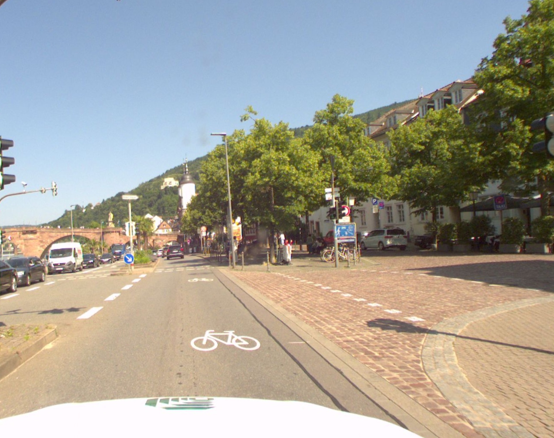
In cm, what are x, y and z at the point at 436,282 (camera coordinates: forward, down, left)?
(1290, 175, -415)

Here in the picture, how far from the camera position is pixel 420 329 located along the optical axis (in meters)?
7.10

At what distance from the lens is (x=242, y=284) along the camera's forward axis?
1427cm

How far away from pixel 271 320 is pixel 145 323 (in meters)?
2.35

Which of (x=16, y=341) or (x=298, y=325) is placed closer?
(x=16, y=341)

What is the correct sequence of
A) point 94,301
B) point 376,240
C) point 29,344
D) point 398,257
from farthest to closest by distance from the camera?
point 376,240
point 398,257
point 94,301
point 29,344

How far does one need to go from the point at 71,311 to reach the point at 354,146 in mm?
21932

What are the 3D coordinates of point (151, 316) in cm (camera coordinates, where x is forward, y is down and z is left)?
(831, 200, 260)

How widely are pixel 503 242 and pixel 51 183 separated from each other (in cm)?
2581

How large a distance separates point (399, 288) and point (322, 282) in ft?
7.80

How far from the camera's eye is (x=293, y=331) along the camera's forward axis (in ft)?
22.7

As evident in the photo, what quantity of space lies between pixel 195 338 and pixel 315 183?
17043mm

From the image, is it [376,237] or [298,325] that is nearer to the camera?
[298,325]

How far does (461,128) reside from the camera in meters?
24.6

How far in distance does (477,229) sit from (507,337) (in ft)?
72.6

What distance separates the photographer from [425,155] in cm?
3493

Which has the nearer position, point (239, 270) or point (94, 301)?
point (94, 301)

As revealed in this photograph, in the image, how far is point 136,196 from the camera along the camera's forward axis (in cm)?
2533

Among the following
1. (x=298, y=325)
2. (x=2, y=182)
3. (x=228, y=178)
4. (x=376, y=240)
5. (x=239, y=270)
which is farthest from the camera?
(x=376, y=240)

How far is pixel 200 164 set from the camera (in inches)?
1207

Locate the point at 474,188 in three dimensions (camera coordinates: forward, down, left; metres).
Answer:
(29.39, -1.75, -11.41)

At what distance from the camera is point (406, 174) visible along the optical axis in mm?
30999

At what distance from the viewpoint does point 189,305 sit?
32.5 ft
